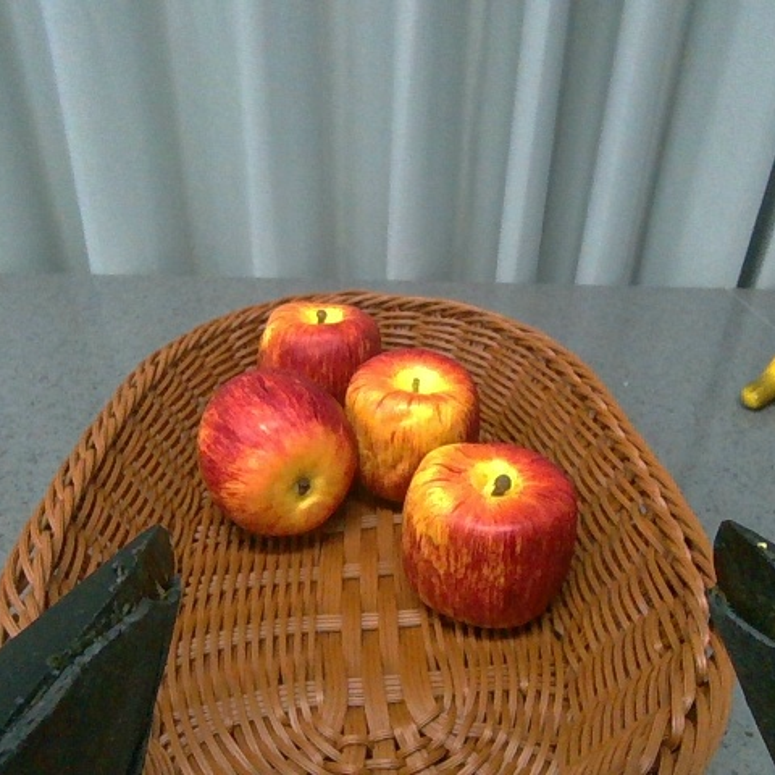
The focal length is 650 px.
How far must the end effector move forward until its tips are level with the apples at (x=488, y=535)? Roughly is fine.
0.10 metres
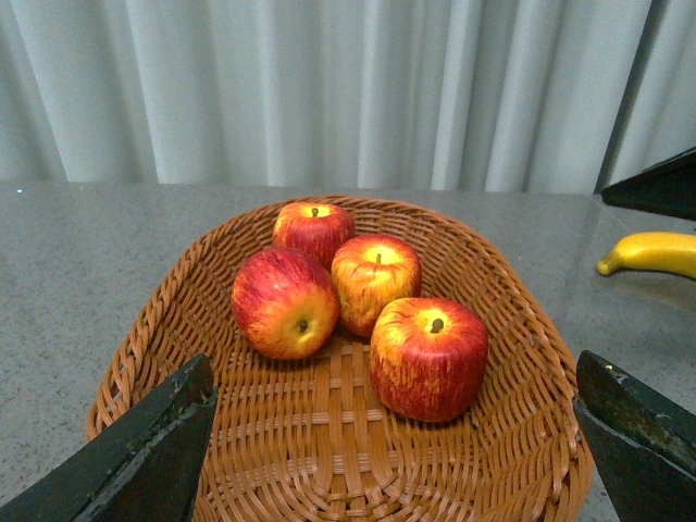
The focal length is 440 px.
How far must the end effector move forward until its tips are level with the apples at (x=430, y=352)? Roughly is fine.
0.10 metres
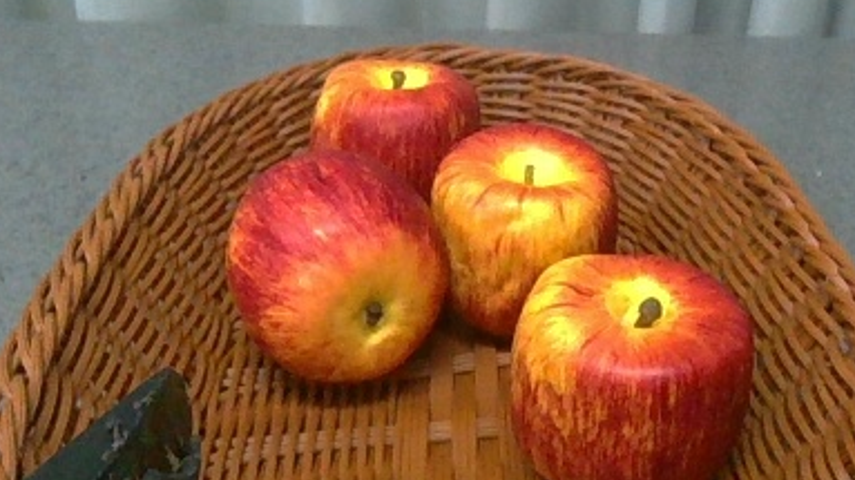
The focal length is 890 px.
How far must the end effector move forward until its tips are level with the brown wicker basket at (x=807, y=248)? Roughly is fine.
0.16 metres
